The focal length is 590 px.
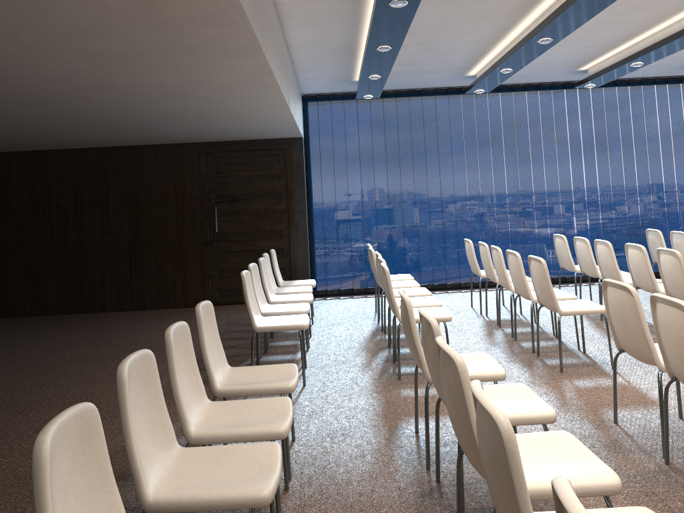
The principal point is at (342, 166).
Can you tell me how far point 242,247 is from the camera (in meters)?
8.78

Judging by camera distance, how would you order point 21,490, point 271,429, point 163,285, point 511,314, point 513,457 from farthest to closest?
point 163,285, point 511,314, point 21,490, point 271,429, point 513,457

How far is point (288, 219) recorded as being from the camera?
882 centimetres

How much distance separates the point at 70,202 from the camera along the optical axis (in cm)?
875

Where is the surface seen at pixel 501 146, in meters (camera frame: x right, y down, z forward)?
(2.51, -0.30, 9.17)

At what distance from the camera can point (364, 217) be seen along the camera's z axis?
903 centimetres

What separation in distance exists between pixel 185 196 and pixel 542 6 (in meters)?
5.72

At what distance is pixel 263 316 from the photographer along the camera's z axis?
508 centimetres

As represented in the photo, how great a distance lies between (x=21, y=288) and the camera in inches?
341

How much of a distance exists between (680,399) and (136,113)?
17.2 feet

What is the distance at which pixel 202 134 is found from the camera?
798 cm

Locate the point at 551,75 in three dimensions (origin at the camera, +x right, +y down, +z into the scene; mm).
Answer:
(3112, -1342, 8699)

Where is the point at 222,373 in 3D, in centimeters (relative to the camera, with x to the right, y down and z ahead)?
(-69, 120, 339)

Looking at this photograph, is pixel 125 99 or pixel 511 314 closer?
pixel 125 99

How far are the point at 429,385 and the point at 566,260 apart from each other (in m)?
4.71

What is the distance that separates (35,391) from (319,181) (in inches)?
199

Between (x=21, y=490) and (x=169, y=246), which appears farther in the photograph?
(x=169, y=246)

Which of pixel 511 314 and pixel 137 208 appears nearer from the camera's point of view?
pixel 511 314

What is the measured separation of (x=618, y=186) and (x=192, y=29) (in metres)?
7.83

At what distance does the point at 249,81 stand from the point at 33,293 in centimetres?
598

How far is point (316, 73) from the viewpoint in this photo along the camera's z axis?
7.71 m

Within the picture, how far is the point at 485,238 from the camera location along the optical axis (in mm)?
9033

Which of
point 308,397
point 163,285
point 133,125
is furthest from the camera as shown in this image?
point 163,285
